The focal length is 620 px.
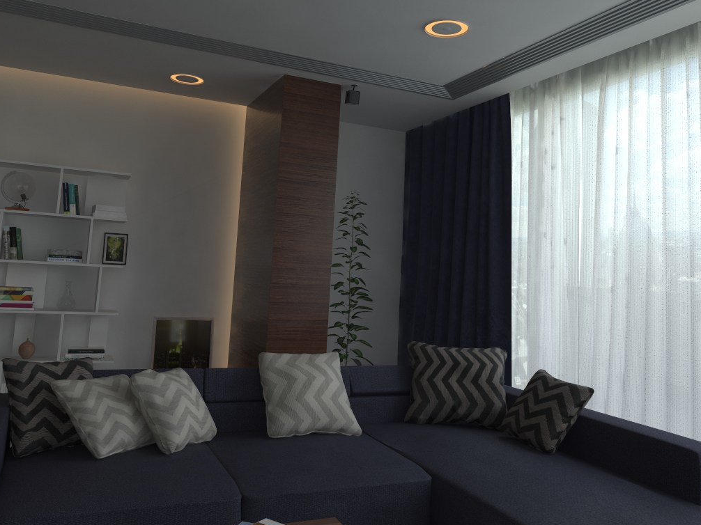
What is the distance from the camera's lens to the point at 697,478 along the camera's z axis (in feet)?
8.36

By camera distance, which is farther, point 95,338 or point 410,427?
point 95,338

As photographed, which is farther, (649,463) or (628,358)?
(628,358)

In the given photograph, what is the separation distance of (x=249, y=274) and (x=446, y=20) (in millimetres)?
2511

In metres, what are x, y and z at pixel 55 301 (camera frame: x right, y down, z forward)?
(-2.30, 0.30, 4.83)

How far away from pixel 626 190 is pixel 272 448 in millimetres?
2548

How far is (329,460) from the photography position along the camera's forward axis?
278cm

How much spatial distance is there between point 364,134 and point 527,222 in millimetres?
2035

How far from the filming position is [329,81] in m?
4.49

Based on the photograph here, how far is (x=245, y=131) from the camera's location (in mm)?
5290

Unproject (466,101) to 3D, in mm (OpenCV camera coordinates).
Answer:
(927, -1287, 4824)

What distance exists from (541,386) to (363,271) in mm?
2732

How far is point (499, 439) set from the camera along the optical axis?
3.28 metres

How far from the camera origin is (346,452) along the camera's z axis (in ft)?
9.51

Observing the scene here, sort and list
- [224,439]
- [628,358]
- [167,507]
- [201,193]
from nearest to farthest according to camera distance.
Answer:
[167,507] → [224,439] → [628,358] → [201,193]

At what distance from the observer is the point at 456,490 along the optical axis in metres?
2.60

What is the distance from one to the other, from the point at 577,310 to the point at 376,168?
2525mm

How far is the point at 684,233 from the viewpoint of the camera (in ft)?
11.0

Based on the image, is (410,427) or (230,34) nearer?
(410,427)

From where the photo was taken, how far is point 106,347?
500 centimetres

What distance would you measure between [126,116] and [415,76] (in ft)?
8.02

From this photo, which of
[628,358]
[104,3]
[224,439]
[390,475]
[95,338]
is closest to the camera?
[390,475]

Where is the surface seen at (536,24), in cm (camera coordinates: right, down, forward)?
(102, -131, 328)
